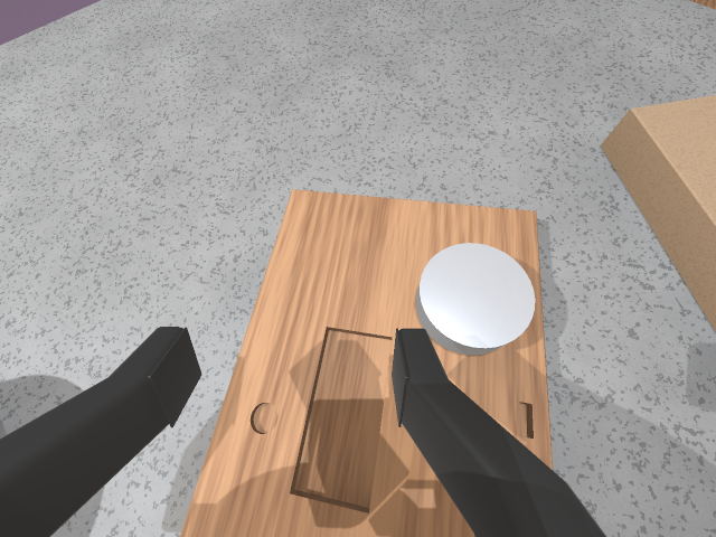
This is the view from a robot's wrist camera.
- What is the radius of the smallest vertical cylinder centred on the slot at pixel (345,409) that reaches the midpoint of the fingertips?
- 2 centimetres
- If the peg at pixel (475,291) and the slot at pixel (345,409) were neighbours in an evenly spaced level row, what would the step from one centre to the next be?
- 7 centimetres
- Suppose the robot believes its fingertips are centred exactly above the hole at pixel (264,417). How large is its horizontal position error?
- 3 centimetres
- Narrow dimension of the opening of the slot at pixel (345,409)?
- 3 centimetres
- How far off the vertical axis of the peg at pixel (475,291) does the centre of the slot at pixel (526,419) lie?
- 5 centimetres
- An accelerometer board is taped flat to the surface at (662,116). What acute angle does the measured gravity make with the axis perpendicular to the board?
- 0°
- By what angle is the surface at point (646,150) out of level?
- 90°
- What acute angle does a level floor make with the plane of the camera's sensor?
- 25°
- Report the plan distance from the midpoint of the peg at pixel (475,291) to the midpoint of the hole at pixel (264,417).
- 10 centimetres
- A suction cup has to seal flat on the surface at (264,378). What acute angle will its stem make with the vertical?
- 0°
